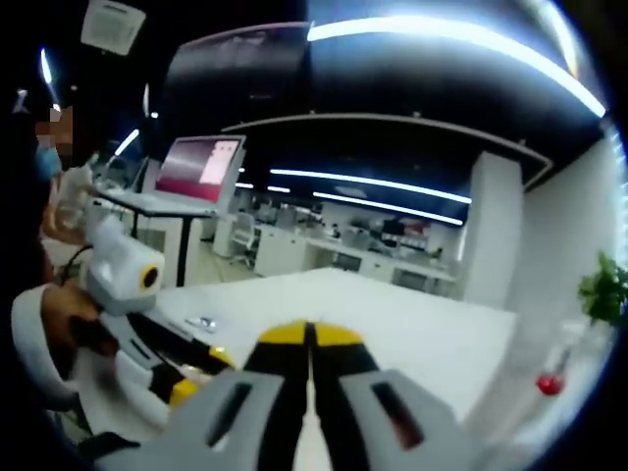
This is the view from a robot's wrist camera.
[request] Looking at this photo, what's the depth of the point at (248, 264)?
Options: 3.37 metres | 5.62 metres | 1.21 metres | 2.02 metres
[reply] 3.37 metres
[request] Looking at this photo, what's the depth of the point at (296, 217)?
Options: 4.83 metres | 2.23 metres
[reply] 4.83 metres
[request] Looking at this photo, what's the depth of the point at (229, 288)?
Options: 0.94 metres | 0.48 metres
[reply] 0.48 metres
